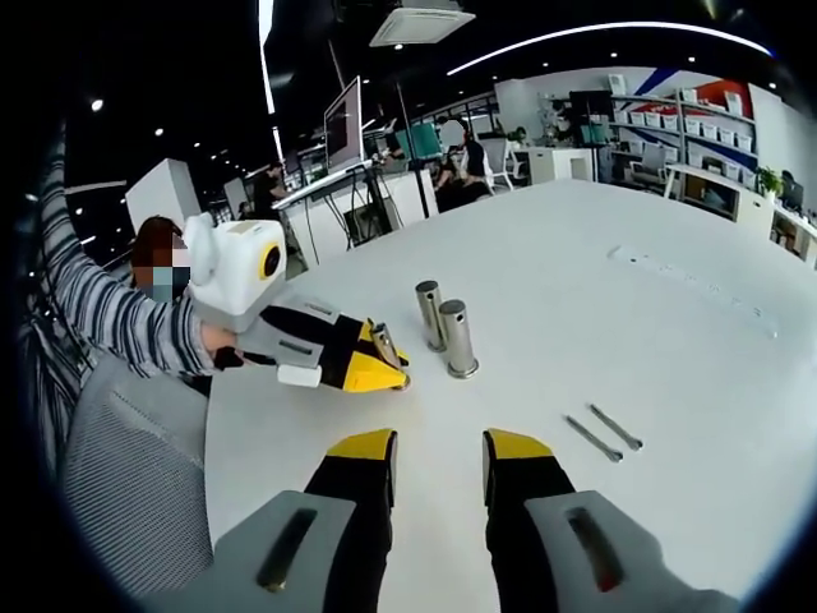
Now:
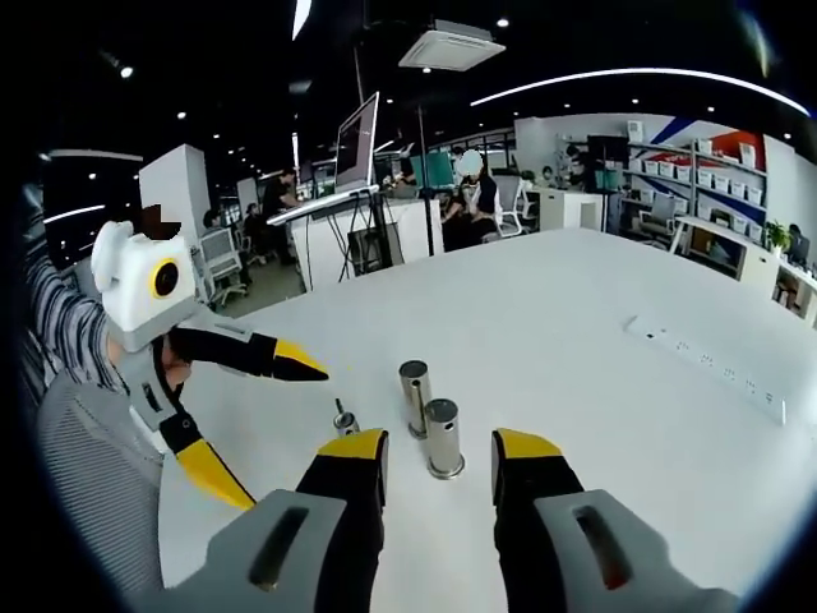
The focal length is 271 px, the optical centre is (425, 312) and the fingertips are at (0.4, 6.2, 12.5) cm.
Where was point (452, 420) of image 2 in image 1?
[461, 312]
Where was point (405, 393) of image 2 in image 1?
[423, 315]
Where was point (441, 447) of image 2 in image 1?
[455, 343]
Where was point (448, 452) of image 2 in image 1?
[462, 347]
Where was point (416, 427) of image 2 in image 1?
[435, 343]
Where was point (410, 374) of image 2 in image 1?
[424, 289]
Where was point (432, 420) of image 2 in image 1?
[445, 314]
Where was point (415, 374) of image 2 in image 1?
[428, 289]
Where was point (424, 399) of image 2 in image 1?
[437, 306]
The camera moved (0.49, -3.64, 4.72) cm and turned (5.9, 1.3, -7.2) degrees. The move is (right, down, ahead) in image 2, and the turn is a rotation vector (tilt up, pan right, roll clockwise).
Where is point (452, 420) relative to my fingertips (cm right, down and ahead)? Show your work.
In image 1: (461, 312)
Lens distortion: too large to triangulate
Depth ≈ 14.0 cm
Right of the camera ≈ 1.5 cm
Down from the camera ≈ 6.0 cm
From the fingertips = (right, down, depth) − fingertips = (1.5, 6.0, 14.0) − (0.4, 6.2, 12.5) = (1.1, -0.2, 1.5) cm
Between the fingers? maybe
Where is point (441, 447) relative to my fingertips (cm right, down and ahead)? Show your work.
In image 1: (455, 343)
Lens distortion: too large to triangulate
Depth ≈ 15.0 cm
Right of the camera ≈ 1.0 cm
Down from the camera ≈ 8.2 cm
From the fingertips = (right, down, depth) − fingertips = (1.0, 8.2, 15.0) − (0.4, 6.2, 12.5) = (0.6, 2.0, 2.5) cm
Between the fingers? no
